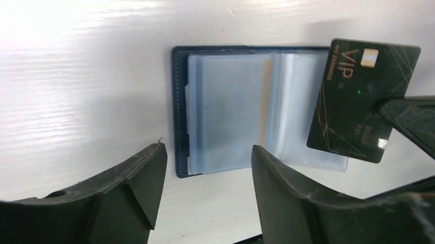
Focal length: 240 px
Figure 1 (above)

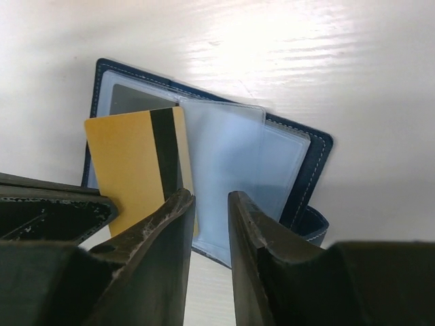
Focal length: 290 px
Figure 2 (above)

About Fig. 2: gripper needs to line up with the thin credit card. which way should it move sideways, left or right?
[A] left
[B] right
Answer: [A]
